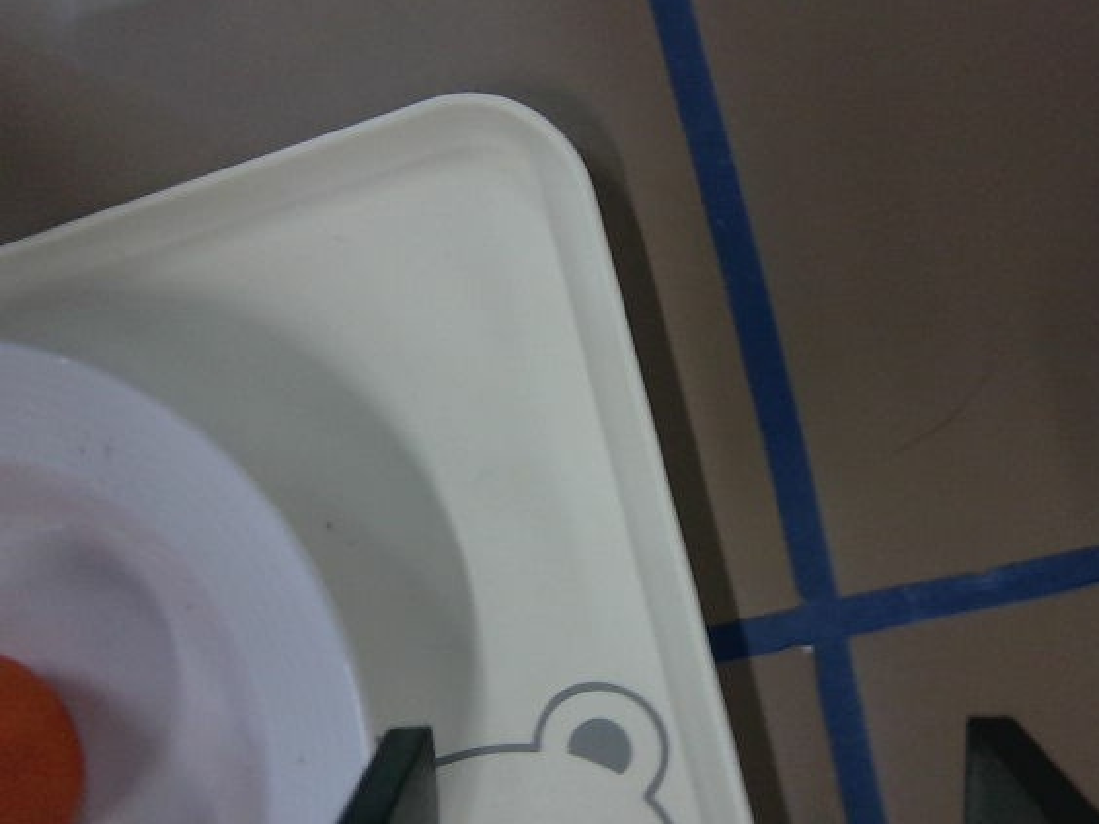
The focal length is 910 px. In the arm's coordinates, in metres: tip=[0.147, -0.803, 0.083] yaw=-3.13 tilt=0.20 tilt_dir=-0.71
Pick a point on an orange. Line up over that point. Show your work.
Orange: at (41, 750)
Spot straight below the gripper: (717, 649)
Offset right in the image ≈ -0.185 m
Offset up in the image ≈ -0.029 m
Image right, in the arm's axes = (cos(yaw), sin(yaw)) = (cos(-3.13), sin(-3.13)) = (-1.000, -0.012)
Image up, in the arm's axes = (-sin(yaw), cos(yaw)) = (0.012, -1.000)
Move = offset right × image right + offset up × image up = -0.185 × (-1.000, -0.012) + (-0.029) × (0.012, -1.000) = (0.185, 0.031) m
Goal = tip + move = (0.147, -0.803) + (0.185, 0.031) = (0.332, -0.772) m
Distance to move = √(0.185² + 0.031²) = 0.188 m
Lined up to begin with (within 0.02 m)? 0.188 ≥ 0.02, so no
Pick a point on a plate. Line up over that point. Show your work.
Plate: at (162, 595)
Spot straight below the gripper: (717, 649)
Offset right in the image ≈ -0.154 m
Offset up in the image ≈ 0.013 m
Image right, in the arm's axes = (cos(yaw), sin(yaw)) = (cos(-3.13), sin(-3.13)) = (-1.000, -0.012)
Image up, in the arm's axes = (-sin(yaw), cos(yaw)) = (0.012, -1.000)
Move = offset right × image right + offset up × image up = -0.154 × (-1.000, -0.012) + 0.013 × (0.012, -1.000) = (0.154, -0.011) m
Goal = tip + move = (0.147, -0.803) + (0.154, -0.011) = (0.301, -0.814) m
Distance to move = √(0.154² + (-0.011)²) = 0.154 m
Lined up to begin with (within 0.02 m)? 0.154 ≥ 0.02, so no
